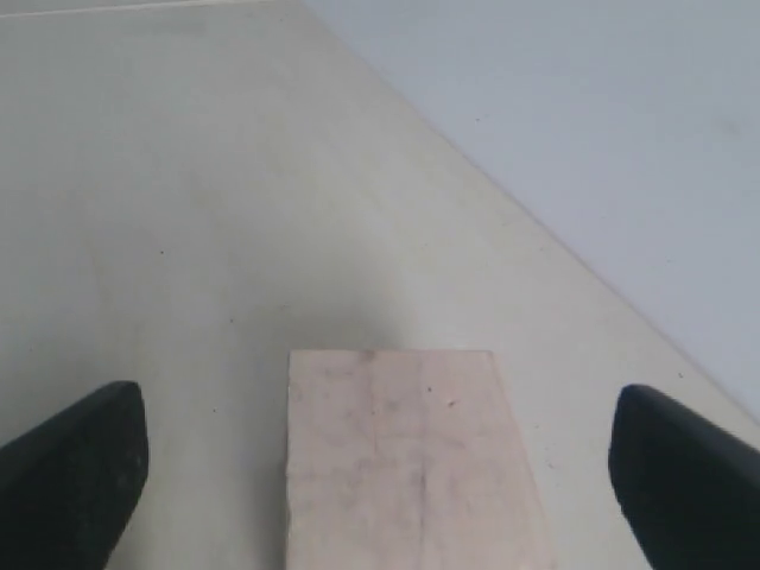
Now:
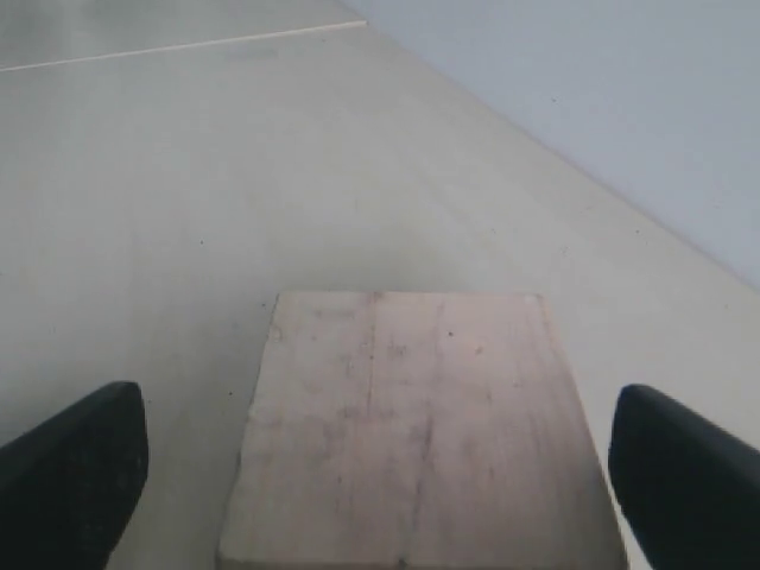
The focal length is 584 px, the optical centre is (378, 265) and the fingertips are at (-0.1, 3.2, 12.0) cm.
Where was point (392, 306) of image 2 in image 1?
[382, 365]
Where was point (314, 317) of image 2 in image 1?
[323, 376]
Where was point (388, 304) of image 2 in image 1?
[379, 363]
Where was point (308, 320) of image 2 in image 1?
[319, 379]
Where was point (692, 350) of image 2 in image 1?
[589, 360]
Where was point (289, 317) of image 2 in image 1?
[303, 377]
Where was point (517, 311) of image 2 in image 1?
[475, 368]
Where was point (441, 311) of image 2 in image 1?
[420, 369]
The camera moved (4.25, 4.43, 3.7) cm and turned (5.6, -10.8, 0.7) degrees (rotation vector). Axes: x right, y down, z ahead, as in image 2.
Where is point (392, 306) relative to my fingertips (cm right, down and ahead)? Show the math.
Match in image 1: (382, 365)
Lens distortion: small
Corrected for the turn = (382, 365) rotated by (-5.6, 10.8, -0.7) degrees = (497, 427)
Shift in y = 427 - 306 = 121 px
Pixels from centre = 427 - 265 = 162 px
Depth = (focal length * move down - pixels from centre * move ahead) / shift = (584 * 4.43 - 162 * 3.7) / 121 = (2587.12 - 599.4) / 121 = 1987.72 / 121 = 16.4 cm
Right of the camera = (x - centre x) * depth / focal length = (392 - 378) * 16.4 / 584 = 0.4 cm
Down from the camera = (y - centre y) * depth / focal length = (306 - 265) * 16.4 / 584 = 1.2 cm
From the fingertips = (right, down, depth) - fingertips = (0.4, 1.2, 16.4) - (-0.1, 3.2, 12.0) = (0.5, -2.0, 4.4) cm
If I closed now, would that point be between the fingertips? no
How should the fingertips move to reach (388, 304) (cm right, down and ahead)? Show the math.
Match in image 1: (379, 363)
Lens distortion: small
Corrected for the turn = (379, 363) rotated by (-5.6, 10.8, -0.7) degrees = (493, 425)
Shift in y = 425 - 304 = 121 px
Pixels from centre = 425 - 265 = 160 px
Depth = (focal length * move down - pixels from centre * move ahead) / shift = (584 * 4.43 - 160 * 3.7) / 121 = (2587.12 - 592) / 121 = 1995.12 / 121 = 16.5 cm
Right of the camera = (x - centre x) * depth / focal length = (388 - 378) * 16.5 / 584 = 0.3 cm
Down from the camera = (y - centre y) * depth / focal length = (304 - 265) * 16.5 / 584 = 1.1 cm
From the fingertips = (right, down, depth) - fingertips = (0.3, 1.1, 16.5) - (-0.1, 3.2, 12.0) = (0.4, -2.1, 4.5) cm
If I closed now, would that point be between the fingertips? no
